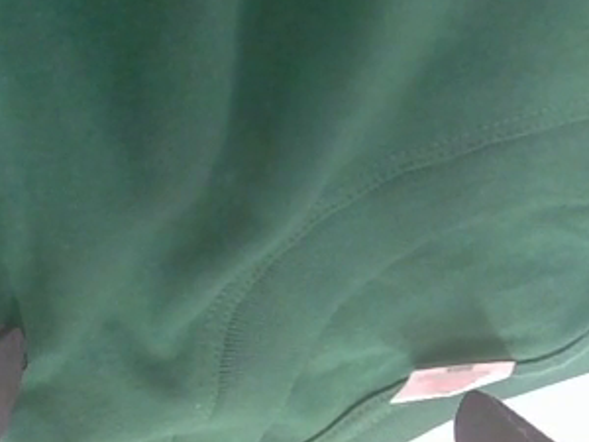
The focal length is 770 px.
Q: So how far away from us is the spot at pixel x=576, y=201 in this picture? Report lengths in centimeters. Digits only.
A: 18.4
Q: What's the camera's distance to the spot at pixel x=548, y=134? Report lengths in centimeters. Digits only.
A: 16.8
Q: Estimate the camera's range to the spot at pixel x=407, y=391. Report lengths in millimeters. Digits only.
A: 227
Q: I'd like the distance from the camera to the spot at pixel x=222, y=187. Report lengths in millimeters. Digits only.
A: 150
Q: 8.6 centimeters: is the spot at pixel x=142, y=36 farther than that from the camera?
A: Yes.
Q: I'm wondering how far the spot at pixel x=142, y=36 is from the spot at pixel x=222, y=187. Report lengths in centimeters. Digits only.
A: 3.7
